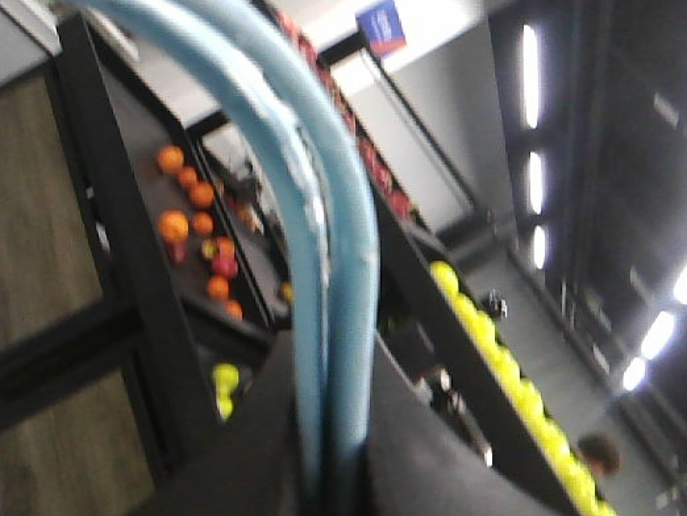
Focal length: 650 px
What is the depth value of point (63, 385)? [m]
Estimated at 1.66 m.

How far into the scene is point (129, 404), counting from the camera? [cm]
Roughly 138 cm.

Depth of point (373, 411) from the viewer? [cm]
Point (373, 411) sits about 9 cm away.

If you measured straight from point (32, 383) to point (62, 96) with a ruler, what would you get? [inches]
~34 in

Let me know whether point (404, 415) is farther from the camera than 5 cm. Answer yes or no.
Yes

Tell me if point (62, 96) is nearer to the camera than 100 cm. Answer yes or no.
No

